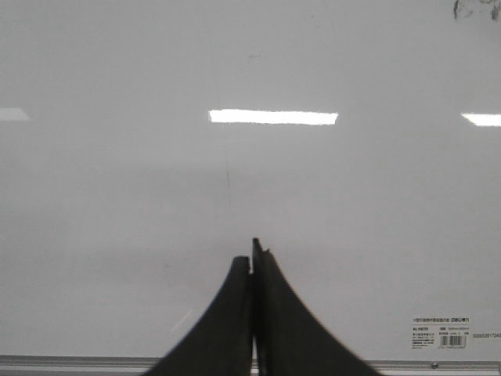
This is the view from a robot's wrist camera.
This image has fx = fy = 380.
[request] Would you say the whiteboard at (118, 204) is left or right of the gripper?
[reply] left
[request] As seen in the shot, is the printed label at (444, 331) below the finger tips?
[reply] yes
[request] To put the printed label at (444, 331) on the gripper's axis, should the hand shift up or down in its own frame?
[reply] down
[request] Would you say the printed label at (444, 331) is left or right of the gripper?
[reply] right
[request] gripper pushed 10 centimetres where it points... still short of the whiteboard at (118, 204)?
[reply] yes
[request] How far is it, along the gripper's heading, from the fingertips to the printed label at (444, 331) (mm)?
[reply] 166 millimetres
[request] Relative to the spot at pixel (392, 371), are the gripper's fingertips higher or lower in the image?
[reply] higher
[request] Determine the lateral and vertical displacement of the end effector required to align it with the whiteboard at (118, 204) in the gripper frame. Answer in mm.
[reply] 109 millimetres left; 58 millimetres down
